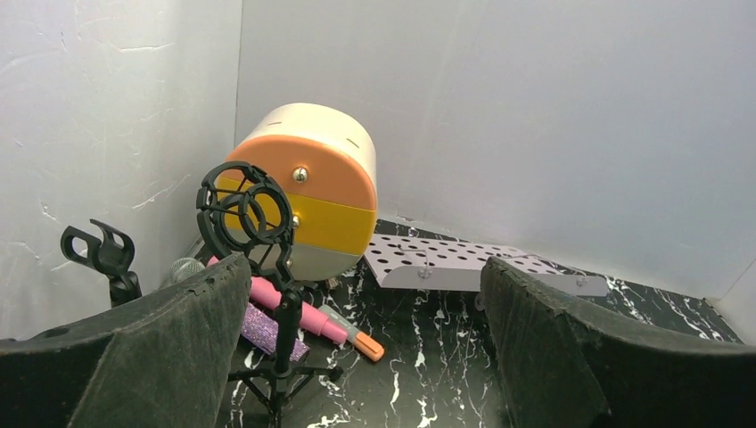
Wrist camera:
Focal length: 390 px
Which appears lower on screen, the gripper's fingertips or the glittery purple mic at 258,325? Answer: the glittery purple mic at 258,325
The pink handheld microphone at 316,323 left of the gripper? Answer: yes
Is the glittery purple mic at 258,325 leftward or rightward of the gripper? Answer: left
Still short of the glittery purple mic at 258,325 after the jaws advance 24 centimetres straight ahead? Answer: no
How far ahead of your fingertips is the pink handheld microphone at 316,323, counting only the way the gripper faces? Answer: 6.0 inches
